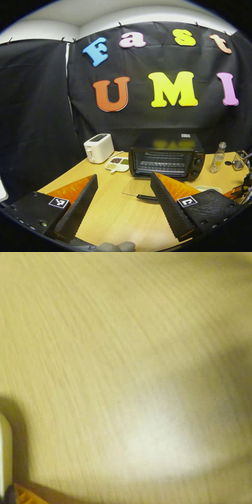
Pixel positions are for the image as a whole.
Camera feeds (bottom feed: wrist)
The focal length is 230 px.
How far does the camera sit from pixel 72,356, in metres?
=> 0.141m.
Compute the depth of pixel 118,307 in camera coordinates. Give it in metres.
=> 0.136m.
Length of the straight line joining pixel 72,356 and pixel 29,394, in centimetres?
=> 4.4cm.
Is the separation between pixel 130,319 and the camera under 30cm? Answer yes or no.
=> Yes.
